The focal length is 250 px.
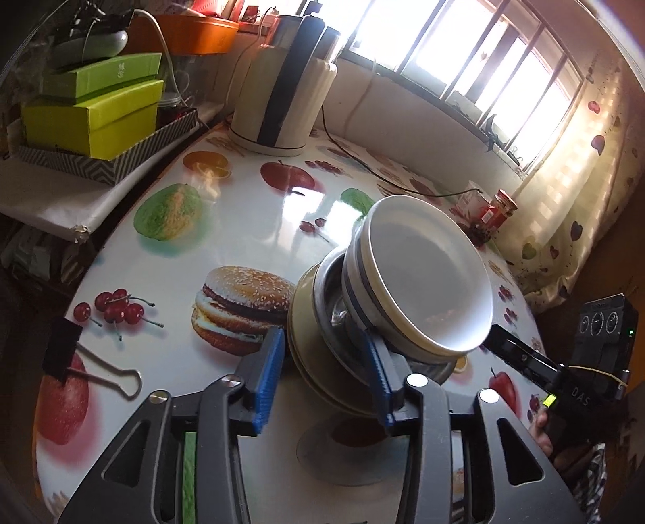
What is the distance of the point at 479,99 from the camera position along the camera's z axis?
20.15 inches

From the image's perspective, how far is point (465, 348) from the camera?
0.396ft

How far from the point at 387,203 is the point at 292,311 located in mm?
100

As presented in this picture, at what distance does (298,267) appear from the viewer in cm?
24.5

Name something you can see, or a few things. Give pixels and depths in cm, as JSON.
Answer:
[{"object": "kettle", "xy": [282, 85], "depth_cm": 23.3}, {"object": "metal bowl", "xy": [329, 306], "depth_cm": 14.7}]

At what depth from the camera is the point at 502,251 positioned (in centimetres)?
62.5

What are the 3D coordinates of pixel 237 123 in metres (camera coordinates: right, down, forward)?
(-0.137, -0.241, 0.339)

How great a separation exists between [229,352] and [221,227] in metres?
0.13

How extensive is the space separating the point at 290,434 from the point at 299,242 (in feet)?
0.62

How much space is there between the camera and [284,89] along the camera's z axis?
239 millimetres

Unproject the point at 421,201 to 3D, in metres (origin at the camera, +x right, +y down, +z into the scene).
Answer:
(0.074, -0.050, 0.167)

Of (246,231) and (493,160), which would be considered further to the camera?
(493,160)

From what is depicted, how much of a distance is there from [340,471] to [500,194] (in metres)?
0.61

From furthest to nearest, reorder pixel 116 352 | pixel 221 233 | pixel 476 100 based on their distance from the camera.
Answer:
pixel 476 100
pixel 221 233
pixel 116 352

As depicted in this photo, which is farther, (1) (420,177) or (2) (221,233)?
(1) (420,177)

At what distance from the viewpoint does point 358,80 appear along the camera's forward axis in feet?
1.50

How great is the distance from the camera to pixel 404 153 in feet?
1.96

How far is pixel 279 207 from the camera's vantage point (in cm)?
29.1
